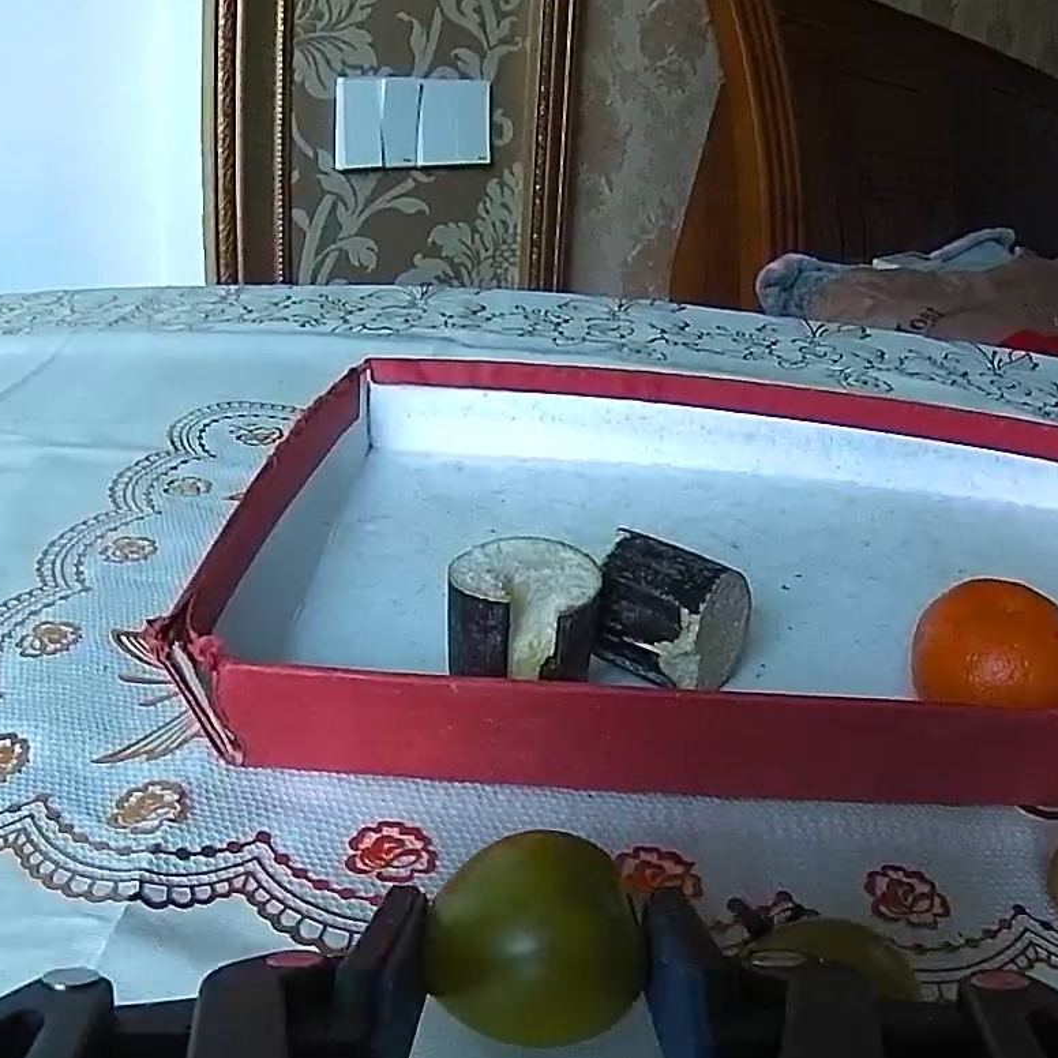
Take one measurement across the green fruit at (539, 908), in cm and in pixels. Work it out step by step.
Physical span ≈ 3.1 cm
Endpoints: (523, 1048), (549, 832)
Span in the image = √((549 − 523)² + (1048 − 832)²) = 218 px
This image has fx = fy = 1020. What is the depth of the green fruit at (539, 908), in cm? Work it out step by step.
Distance from the camera = focal length × physical span / span in the image = 1020 × 3.1 / 218 = 14.5 cm
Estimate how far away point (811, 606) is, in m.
0.294
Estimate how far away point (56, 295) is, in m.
0.607
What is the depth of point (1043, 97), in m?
1.621
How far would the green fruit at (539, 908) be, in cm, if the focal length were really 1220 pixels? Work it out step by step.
Distance from the camera = focal length × physical span / span in the image = 1220 × 3.1 / 218 = 17.3 cm
